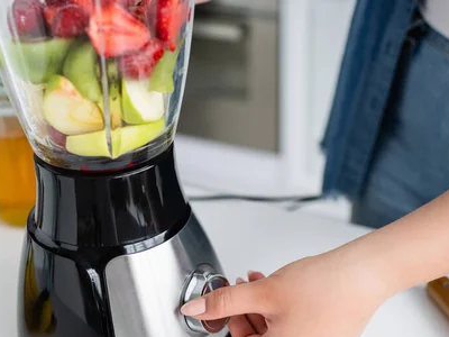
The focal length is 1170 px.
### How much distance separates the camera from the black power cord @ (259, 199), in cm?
112.3 centimeters

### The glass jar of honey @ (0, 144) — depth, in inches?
41.2 inches

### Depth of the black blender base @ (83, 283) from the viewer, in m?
0.835 meters

